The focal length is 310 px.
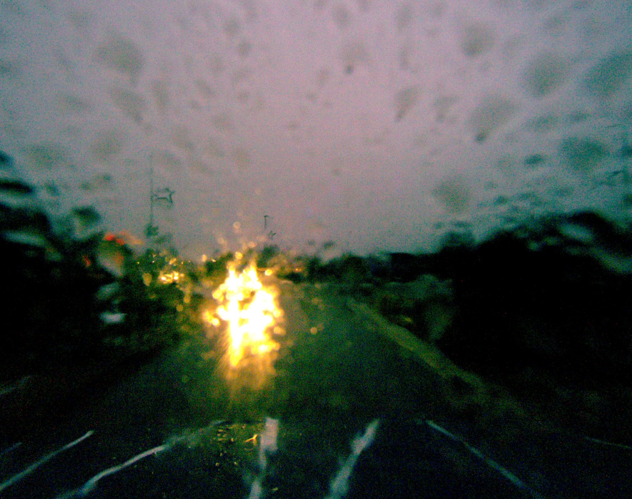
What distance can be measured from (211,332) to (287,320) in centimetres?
241

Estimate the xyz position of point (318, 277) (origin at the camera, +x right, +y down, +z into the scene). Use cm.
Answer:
(3, 214, 2295)

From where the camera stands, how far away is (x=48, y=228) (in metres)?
12.9

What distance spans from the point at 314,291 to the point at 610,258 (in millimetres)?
18268

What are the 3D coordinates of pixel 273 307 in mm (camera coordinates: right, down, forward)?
(-1694, 2285, 11795)

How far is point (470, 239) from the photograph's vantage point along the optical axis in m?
4.71

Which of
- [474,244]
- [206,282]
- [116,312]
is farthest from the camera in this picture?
[206,282]

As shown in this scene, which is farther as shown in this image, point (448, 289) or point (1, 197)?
point (1, 197)

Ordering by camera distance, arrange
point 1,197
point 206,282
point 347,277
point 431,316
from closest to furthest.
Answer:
point 431,316
point 1,197
point 347,277
point 206,282

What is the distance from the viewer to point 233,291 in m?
16.0

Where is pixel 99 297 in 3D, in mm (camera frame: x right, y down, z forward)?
(-7972, 1762, 10182)

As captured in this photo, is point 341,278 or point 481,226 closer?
point 481,226

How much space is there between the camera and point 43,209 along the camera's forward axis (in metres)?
13.1

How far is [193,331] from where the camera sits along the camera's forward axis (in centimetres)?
715

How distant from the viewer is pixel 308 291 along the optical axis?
21911 mm

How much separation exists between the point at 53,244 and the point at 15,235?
1443 millimetres

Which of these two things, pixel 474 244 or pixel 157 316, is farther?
pixel 157 316

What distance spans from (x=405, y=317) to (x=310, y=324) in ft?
8.12

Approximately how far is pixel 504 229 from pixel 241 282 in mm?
13332

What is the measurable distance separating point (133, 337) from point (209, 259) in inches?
2082

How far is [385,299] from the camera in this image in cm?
915

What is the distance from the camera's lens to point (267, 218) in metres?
41.0

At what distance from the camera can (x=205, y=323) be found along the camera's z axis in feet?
27.8
